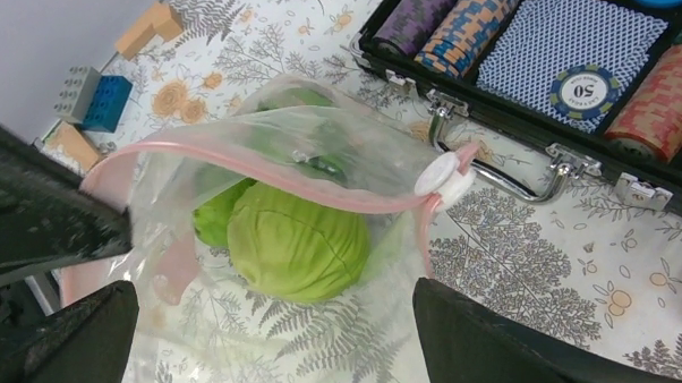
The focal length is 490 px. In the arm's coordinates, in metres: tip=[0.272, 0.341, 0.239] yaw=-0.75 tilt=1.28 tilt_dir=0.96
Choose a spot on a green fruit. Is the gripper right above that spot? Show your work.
Green fruit: at (297, 239)
Where the gripper would land: (417, 365)
Gap right in the picture ≈ -0.052 m
Gap up in the picture ≈ 0.073 m
Picture right, in the arm's axes = (cos(yaw), sin(yaw)) = (cos(-0.75), sin(-0.75)) = (0.732, -0.682)
Picture up, in the arm's axes = (-sin(yaw), cos(yaw)) = (0.682, 0.732)
Move = gap right * picture right + gap up * picture up = -0.052 * (0.732, -0.682) + 0.073 * (0.682, 0.732) = (0.012, 0.089) m
Target = tip + move = (0.272, 0.341) + (0.012, 0.089) = (0.284, 0.430) m
Length of the move = sqrt(0.012^2 + 0.089^2) = 0.090 m
Lined up (within 0.02 m)? 0.090 >= 0.02, so no
